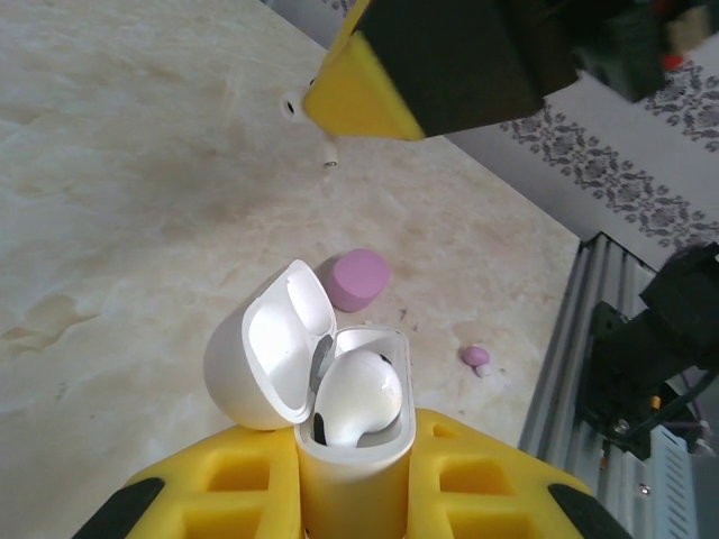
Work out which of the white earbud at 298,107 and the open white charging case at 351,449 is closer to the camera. open white charging case
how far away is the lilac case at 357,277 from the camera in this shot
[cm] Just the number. 34.3
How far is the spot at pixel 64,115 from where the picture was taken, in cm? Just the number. 35.9
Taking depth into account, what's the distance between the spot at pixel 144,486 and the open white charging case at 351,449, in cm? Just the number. 3.1
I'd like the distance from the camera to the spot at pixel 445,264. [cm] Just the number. 44.9
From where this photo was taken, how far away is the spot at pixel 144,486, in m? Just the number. 0.060
